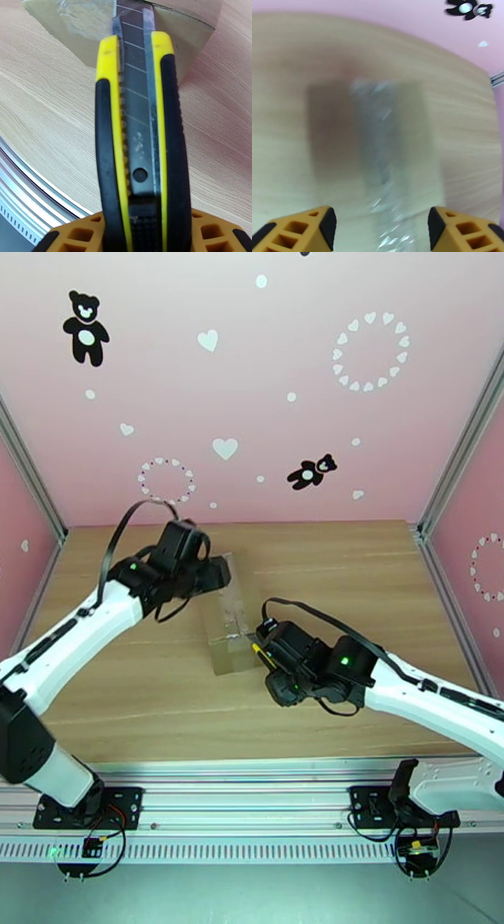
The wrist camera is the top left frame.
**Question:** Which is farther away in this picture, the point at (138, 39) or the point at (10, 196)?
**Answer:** the point at (10, 196)

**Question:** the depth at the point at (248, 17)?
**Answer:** 211 mm

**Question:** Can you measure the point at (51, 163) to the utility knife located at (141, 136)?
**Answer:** 225 mm

